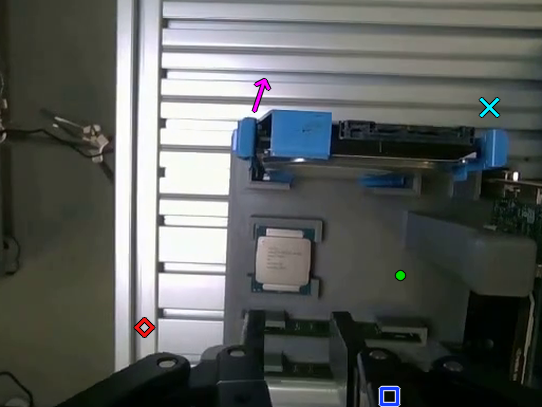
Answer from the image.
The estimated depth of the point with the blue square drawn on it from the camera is 9 centimeters.
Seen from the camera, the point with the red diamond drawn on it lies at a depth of 35 centimeters.
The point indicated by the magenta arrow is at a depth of 34 centimeters.
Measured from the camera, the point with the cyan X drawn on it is 34 centimeters away.
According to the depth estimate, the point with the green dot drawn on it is 34 centimeters from the camera.
